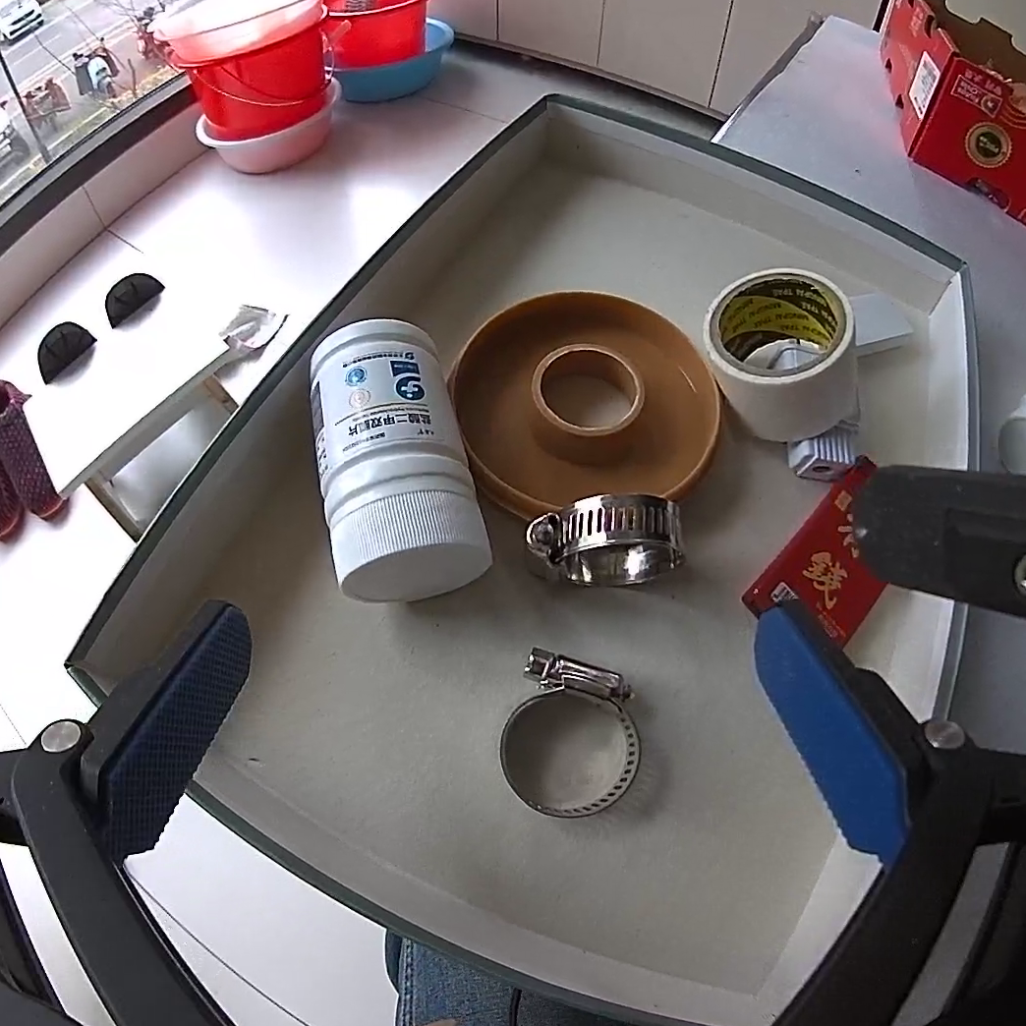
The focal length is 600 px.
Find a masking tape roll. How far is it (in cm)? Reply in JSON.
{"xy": [782, 352], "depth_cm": 18.4}
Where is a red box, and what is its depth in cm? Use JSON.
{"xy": [817, 560], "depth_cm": 15.6}
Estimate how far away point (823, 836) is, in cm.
12.5
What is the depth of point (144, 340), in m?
0.663
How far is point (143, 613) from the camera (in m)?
0.137
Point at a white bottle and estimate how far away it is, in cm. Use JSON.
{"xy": [399, 451], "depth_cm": 14.1}
